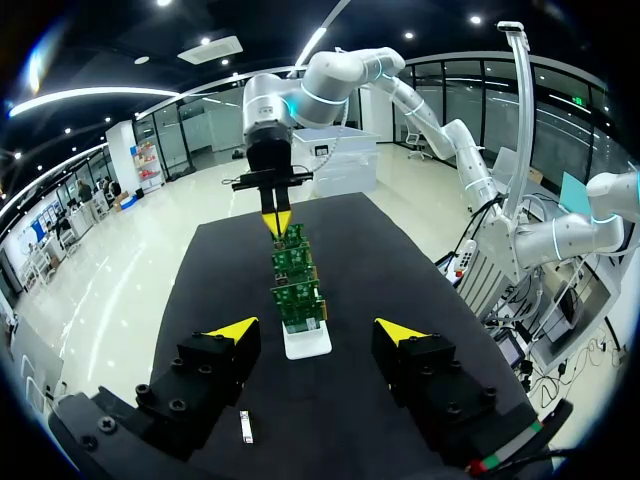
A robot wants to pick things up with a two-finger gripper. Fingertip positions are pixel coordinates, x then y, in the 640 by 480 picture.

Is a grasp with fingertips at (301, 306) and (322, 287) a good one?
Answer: No

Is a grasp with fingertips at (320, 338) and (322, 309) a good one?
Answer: No

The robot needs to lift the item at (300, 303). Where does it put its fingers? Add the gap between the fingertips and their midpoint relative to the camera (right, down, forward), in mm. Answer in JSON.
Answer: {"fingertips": [[269, 307], [326, 291]], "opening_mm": 84, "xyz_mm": [-33, 78, 285]}

